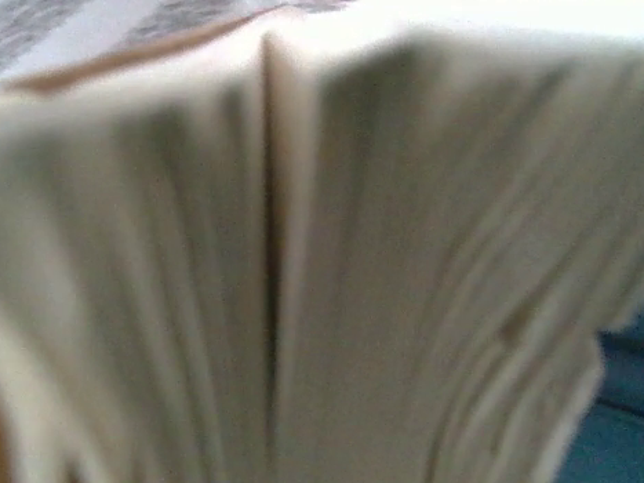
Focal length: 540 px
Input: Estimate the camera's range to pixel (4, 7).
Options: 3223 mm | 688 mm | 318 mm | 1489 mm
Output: 688 mm
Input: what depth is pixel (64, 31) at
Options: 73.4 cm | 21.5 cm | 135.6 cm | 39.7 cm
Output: 73.4 cm
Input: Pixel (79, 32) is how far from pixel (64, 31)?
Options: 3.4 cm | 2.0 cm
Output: 2.0 cm
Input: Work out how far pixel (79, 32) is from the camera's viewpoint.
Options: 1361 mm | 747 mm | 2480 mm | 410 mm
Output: 747 mm
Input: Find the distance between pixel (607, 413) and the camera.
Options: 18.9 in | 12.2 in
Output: 12.2 in
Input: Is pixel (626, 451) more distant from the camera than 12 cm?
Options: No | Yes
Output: Yes
